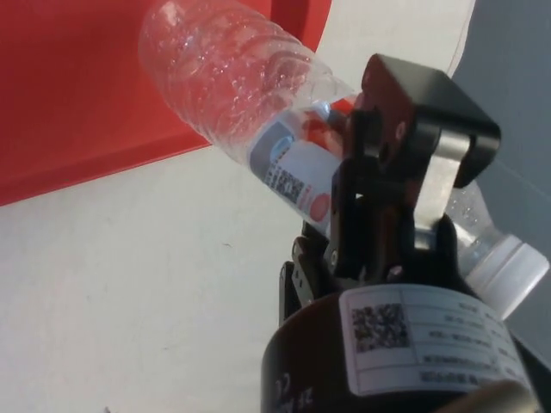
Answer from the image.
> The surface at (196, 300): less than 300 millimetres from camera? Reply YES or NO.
NO
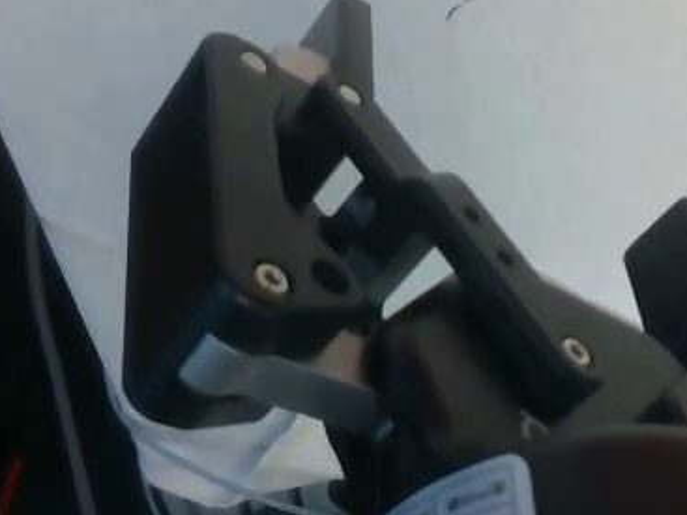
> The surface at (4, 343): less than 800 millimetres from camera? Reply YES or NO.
NO
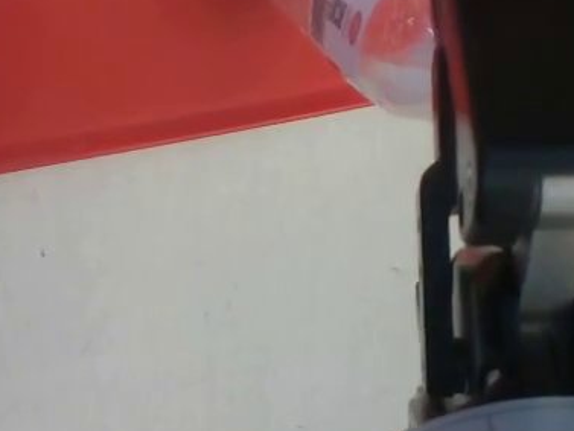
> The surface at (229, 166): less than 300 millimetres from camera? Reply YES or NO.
NO
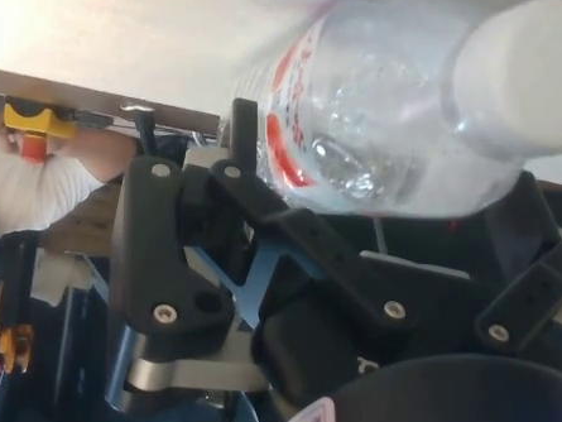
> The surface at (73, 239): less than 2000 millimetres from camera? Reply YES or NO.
NO
